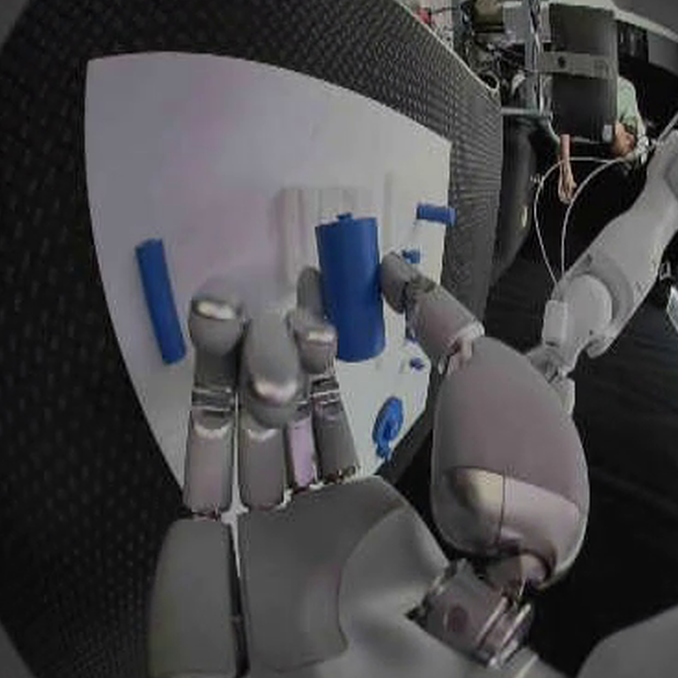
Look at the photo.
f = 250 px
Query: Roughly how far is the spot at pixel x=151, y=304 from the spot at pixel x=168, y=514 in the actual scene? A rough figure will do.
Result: Roughly 5 inches in a straight line.
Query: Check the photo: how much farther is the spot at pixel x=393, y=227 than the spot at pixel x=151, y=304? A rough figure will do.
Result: by 5 inches
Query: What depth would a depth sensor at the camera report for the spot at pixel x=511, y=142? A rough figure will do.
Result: Maybe 35 inches.
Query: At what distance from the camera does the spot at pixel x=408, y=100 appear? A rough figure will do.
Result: 8 inches, roughly.
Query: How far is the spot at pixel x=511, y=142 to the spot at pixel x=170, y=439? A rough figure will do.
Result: Roughly 59 inches in a straight line.
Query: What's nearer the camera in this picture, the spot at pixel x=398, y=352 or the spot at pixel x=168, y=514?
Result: I'd say the spot at pixel x=168, y=514.
